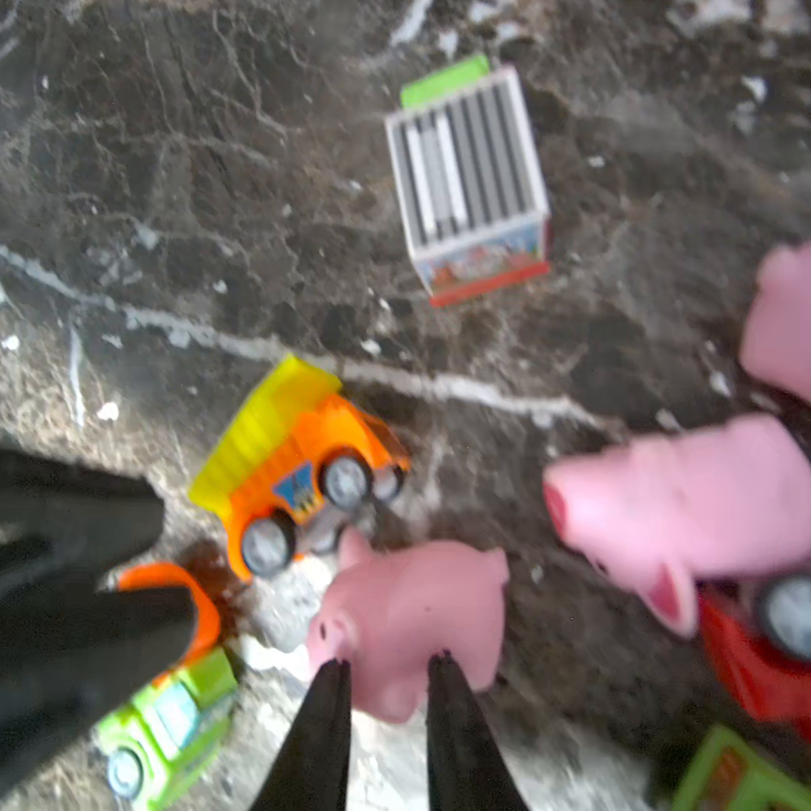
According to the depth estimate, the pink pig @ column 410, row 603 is 9.5 cm from the camera.
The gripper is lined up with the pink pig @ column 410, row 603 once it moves 0.5 cm to the right and 1.3 cm up.
